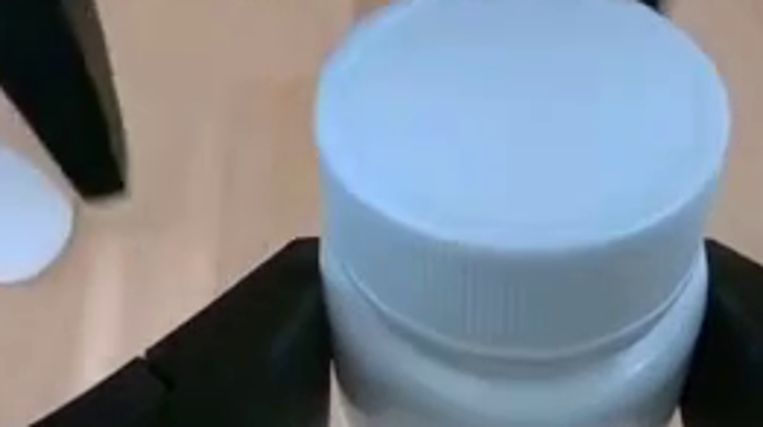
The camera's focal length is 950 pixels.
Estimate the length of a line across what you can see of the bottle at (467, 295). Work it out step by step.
Real size ≈ 3.5 cm
Opposite edges: (325, 295), (705, 295)
Size in the image = 705 - 325 = 380 px
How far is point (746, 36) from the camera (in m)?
0.300
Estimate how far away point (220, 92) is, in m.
0.333
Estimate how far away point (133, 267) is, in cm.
31.0
